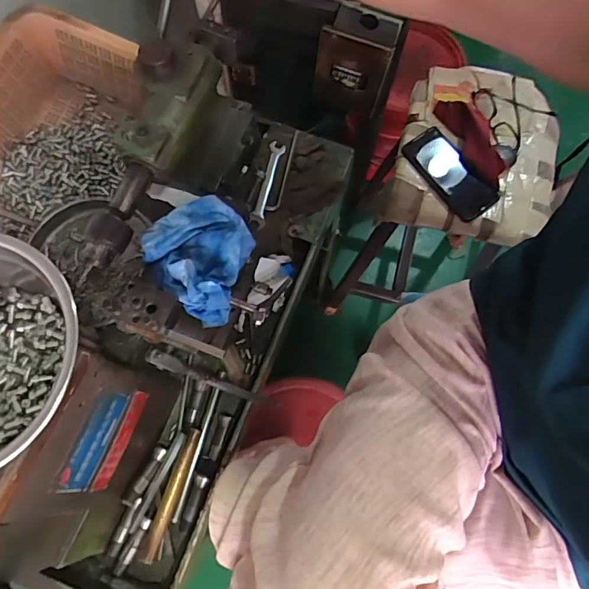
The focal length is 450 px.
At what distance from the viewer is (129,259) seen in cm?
50.4

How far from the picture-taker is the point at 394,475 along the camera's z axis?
39.4cm

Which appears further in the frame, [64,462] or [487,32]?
[64,462]

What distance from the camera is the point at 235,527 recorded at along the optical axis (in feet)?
1.482

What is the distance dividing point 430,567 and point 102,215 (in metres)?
0.433

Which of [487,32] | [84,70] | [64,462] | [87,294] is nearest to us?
[487,32]

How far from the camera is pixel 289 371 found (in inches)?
54.09

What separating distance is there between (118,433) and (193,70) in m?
0.398

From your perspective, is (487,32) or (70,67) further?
(70,67)

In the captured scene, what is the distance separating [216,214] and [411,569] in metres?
0.365

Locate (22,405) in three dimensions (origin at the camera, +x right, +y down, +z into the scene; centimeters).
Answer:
(-19.9, 8.1, 33.0)

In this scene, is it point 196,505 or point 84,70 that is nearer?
point 196,505

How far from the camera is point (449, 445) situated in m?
0.412

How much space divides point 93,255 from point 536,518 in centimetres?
47.8

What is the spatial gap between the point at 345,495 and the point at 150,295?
9.79 inches

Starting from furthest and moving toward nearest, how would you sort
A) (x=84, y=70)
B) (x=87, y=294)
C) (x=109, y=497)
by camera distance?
(x=84, y=70) → (x=109, y=497) → (x=87, y=294)

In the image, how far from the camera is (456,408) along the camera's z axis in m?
0.425

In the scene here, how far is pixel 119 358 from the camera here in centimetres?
52.3

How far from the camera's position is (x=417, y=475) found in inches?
15.67

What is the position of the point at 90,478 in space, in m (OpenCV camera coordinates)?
(-0.207, 0.186, 0.458)

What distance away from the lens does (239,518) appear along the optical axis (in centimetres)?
45.3

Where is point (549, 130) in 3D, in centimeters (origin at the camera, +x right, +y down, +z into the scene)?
(42.0, -27.1, 74.7)

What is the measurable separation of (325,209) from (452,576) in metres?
0.480
